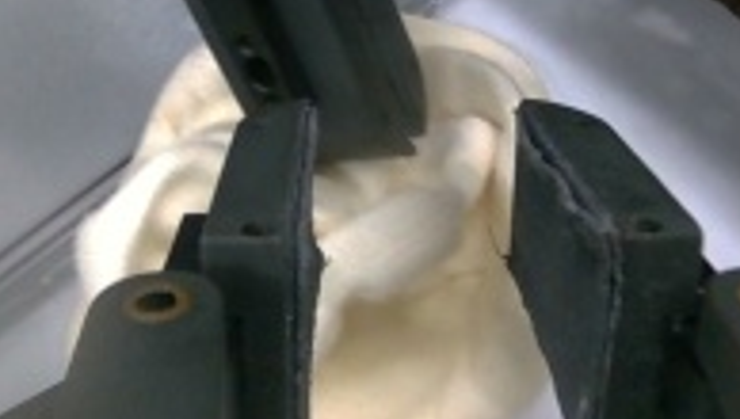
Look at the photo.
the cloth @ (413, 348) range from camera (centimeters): 11.1
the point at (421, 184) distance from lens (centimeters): 11.9
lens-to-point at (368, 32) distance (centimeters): 11.7
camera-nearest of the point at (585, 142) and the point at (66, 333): point at (585, 142)
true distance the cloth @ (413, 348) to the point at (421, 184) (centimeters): 2.3
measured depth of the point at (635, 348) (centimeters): 7.2
